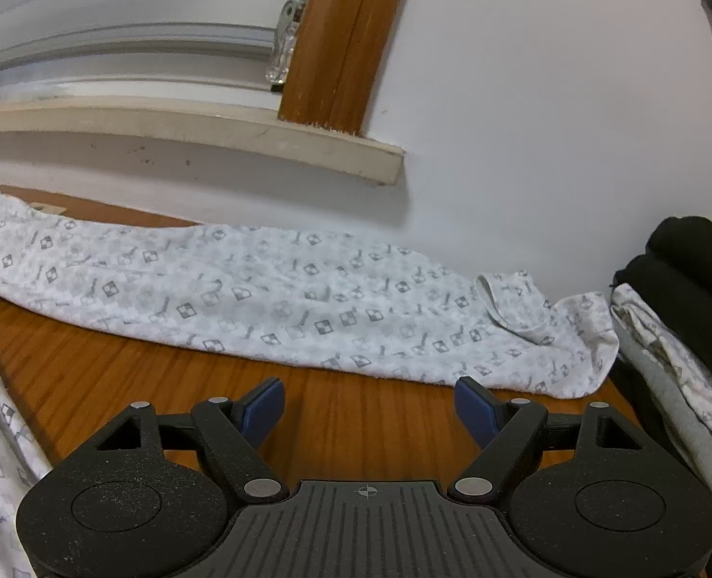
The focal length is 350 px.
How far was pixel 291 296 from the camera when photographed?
24.1cm

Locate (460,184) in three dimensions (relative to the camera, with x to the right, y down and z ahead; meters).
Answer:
(0.097, -0.098, 0.319)

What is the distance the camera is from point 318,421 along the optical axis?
168 millimetres

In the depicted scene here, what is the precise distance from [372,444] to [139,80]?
512 mm

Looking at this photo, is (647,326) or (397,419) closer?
(397,419)

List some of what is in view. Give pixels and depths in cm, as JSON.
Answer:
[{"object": "wooden table", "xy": [122, 360], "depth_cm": 16.0}]

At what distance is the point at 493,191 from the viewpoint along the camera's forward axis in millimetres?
319

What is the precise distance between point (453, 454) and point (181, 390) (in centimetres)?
14.0

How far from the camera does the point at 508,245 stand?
0.34m

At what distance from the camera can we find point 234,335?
0.643ft

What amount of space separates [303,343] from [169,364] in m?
0.08

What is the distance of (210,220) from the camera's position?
0.36 m

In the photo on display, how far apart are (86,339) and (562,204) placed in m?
0.41

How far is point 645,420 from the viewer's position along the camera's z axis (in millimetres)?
218

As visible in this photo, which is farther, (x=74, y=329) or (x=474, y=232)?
(x=474, y=232)

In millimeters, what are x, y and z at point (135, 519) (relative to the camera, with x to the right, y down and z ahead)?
(-37, 37, 42)

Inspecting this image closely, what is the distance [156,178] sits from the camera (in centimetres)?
34.2

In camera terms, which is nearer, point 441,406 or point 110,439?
point 110,439
